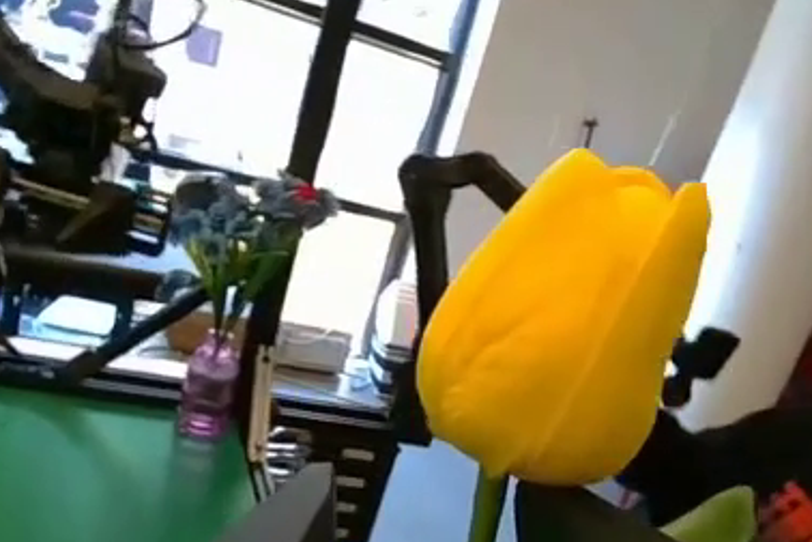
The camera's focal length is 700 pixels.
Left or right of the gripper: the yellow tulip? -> right
